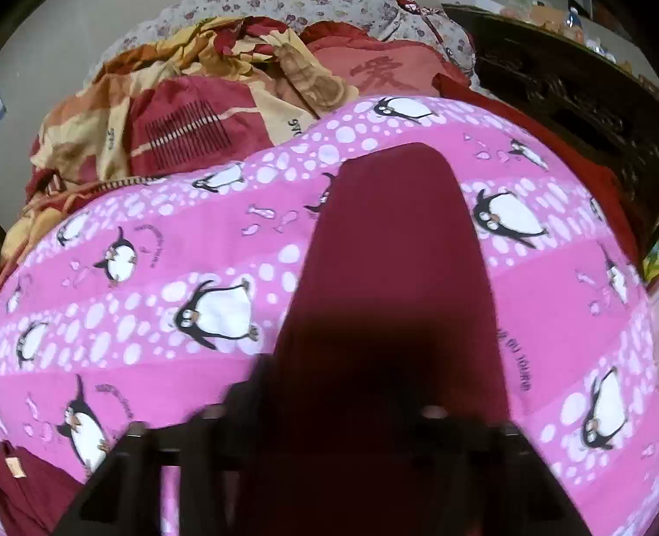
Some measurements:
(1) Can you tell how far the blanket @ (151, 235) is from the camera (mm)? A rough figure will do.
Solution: Approximately 182 millimeters
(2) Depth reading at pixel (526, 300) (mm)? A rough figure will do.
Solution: Approximately 109 millimeters
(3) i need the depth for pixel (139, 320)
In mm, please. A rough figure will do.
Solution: Approximately 133 millimeters
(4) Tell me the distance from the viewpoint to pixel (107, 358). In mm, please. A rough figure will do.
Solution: Approximately 111 millimeters
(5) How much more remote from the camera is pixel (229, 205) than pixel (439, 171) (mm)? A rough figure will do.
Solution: Approximately 37 millimeters
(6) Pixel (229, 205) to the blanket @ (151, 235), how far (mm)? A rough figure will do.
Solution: Approximately 70 millimeters
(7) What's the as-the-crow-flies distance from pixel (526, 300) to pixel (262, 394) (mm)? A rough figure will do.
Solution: Approximately 130 millimeters
